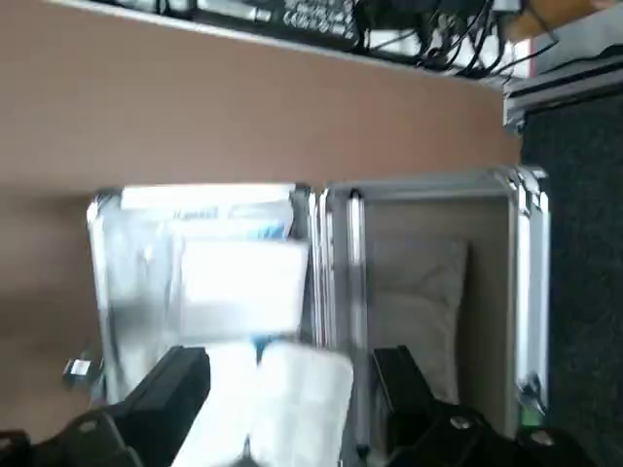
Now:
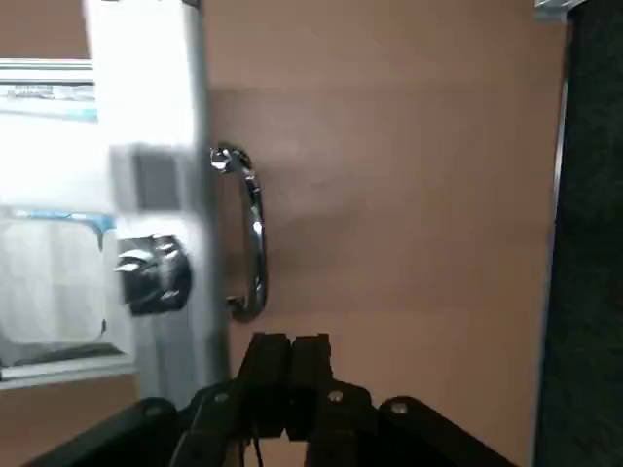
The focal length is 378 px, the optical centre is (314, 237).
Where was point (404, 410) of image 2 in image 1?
on the gripper
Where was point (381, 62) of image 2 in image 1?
[415, 164]
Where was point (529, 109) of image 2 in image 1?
hidden
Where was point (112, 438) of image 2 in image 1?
on the gripper
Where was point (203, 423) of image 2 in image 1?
on the gripper
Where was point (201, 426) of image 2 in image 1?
on the gripper
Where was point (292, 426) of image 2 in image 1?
on the gripper
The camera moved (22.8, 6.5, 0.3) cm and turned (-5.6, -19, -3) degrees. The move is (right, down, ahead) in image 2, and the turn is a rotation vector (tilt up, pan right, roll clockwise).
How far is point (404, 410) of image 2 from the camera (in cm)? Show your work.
In image 1: it moves with the camera, so can't triangulate
Estimated depth ≈ 9.7 cm
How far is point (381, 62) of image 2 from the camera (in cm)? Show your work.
In image 1: (415, 164)
Lens distortion: small
With the camera's turn undone = (415, 164) rotated by (5.6, 19, 3) degrees = (580, 119)
Disparity in x = 580 - 381 = 199 px
Pixels from centre = 580 - 314 = 266 px
Depth = (focal length * move right - pixels from centre * move ahead) / disparity = (378 * 22.8 - 266 * 0.3) / 199 = (8618.4 - 79.8) / 199 = 8538.6 / 199 = 42.9 cm
